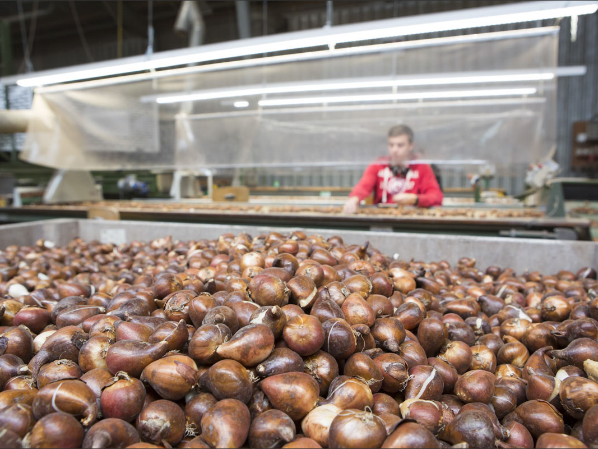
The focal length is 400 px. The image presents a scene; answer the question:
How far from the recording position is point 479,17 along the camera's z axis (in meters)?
2.74

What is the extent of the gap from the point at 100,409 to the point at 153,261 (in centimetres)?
167

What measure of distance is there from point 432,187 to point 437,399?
3700mm

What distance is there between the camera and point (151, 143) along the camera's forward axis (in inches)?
245

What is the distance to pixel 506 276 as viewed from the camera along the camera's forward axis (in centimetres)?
219

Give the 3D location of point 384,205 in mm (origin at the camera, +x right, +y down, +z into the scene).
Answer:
(936, -205, 4386)

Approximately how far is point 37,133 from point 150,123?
1478mm

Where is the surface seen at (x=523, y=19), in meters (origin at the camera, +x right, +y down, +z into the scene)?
(1.55, -1.42, 2.76)

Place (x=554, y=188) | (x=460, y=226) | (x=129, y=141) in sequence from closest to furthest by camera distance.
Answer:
(x=460, y=226)
(x=554, y=188)
(x=129, y=141)

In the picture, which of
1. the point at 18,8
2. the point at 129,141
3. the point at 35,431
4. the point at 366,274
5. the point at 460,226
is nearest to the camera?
the point at 35,431

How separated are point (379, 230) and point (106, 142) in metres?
4.50

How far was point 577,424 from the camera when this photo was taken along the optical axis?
93 cm

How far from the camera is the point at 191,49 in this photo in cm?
377

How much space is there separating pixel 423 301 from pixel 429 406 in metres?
0.59

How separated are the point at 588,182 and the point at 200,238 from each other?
23.0ft

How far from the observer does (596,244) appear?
2394mm

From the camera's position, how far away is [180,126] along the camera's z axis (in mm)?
6216

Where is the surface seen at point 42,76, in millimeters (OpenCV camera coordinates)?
(-2828, -1630, 4532)

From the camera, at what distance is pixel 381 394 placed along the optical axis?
996mm

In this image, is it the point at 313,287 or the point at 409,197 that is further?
the point at 409,197

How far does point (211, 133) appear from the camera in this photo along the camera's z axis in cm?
613

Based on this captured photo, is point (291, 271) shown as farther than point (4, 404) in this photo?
Yes

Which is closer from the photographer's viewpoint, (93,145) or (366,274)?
(366,274)
